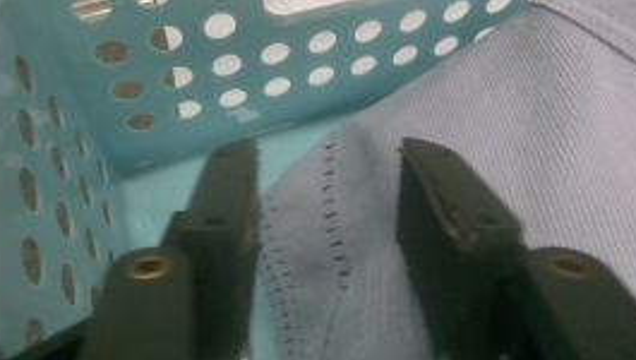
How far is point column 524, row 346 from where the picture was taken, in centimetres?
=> Roughly 6.7 cm.
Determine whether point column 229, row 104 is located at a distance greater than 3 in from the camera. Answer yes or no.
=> Yes.
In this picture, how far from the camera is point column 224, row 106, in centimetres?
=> Maybe 16.8 cm.
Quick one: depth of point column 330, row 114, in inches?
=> 7.4 in, roughly.
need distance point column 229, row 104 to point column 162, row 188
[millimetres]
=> roughly 37 mm
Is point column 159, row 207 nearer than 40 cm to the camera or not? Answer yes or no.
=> Yes.
